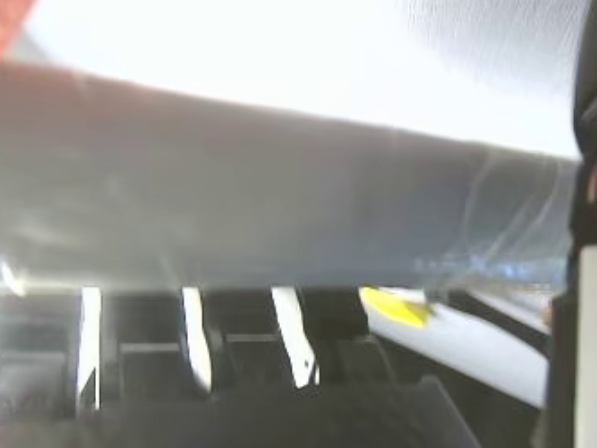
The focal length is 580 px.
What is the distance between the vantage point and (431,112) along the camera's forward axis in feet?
0.732

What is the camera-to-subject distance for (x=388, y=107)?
9.38 inches

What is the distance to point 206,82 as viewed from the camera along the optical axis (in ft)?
1.038

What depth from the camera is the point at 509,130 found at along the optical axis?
0.204 metres
